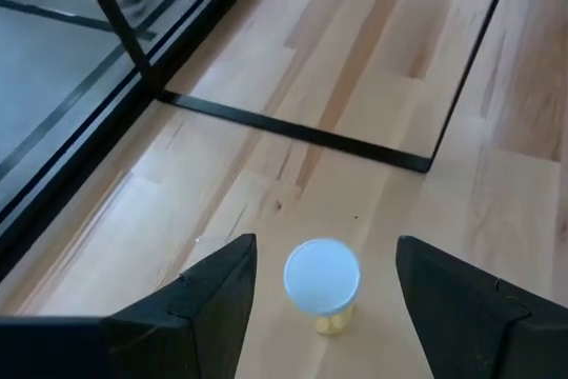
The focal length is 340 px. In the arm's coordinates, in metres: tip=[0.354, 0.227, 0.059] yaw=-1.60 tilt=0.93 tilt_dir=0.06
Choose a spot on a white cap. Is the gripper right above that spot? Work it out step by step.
White cap: pixel (321, 282)
Going straight down, the gripper lands at: (334, 262)
Offset right in the image ≈ -0.005 m
Offset up in the image ≈ -0.007 m
Image right, in the arm's axes = (cos(yaw), sin(yaw)) = (cos(-1.60), sin(-1.60)) = (-0.029, -1.000)
Image up, in the arm's axes = (-sin(yaw), cos(yaw)) = (1.000, -0.029)
Move = offset right × image right + offset up × image up = -0.005 × (-0.029, -1.000) + (-0.007) × (1.000, -0.029) = (-0.007, 0.005) m
Target = tip + move = (0.354, 0.227) + (-0.007, 0.005) = (0.347, 0.232) m
Length of the move = √((-0.007)² + 0.005²) = 0.009 m
Lined up (within 0.02 m)? 0.009 < 0.02, so yes
